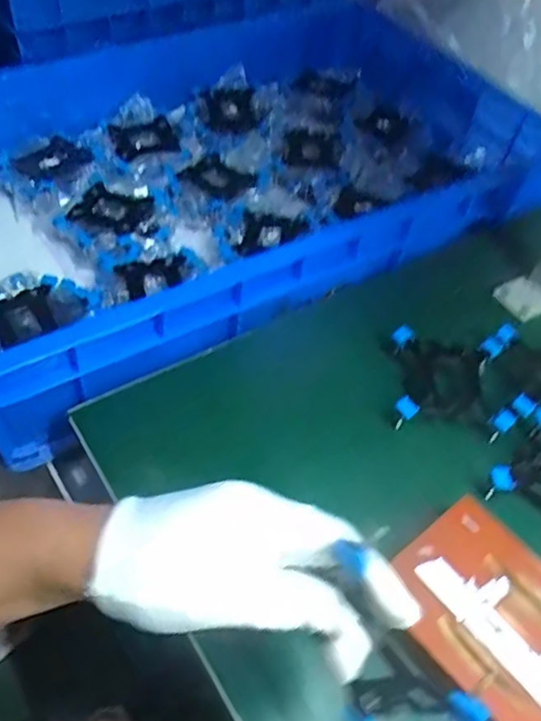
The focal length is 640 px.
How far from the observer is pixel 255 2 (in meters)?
1.10

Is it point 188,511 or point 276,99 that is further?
point 276,99

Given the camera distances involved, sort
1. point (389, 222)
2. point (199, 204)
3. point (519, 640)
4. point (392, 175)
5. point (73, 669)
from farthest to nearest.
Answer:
1. point (392, 175)
2. point (199, 204)
3. point (389, 222)
4. point (73, 669)
5. point (519, 640)

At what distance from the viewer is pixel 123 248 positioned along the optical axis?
62.7 cm

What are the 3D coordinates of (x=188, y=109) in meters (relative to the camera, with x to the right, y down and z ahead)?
(-0.099, -0.300, 0.775)

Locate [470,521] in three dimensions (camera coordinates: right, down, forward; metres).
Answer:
(0.133, 0.108, 0.434)

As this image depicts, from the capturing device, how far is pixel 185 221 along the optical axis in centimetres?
67.6

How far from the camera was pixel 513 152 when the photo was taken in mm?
742

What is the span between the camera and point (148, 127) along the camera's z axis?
74.8 cm

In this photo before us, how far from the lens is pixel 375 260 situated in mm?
616

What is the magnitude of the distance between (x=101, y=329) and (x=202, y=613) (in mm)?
253

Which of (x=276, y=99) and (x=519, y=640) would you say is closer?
(x=519, y=640)

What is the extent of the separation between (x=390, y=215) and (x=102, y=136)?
35.6 cm

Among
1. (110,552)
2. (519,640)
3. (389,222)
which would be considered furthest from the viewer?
(389,222)

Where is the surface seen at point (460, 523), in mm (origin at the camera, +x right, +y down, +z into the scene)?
(126, 108, 432)

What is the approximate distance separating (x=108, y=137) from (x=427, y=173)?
1.204ft

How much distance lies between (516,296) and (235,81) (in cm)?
43.4

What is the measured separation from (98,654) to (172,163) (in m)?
0.51

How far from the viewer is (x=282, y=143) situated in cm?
75.2

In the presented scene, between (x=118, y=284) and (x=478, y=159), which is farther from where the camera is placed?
(x=478, y=159)

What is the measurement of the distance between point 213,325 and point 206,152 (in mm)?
289

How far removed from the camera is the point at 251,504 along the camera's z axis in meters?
0.30

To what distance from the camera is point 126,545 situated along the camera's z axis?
0.28 meters
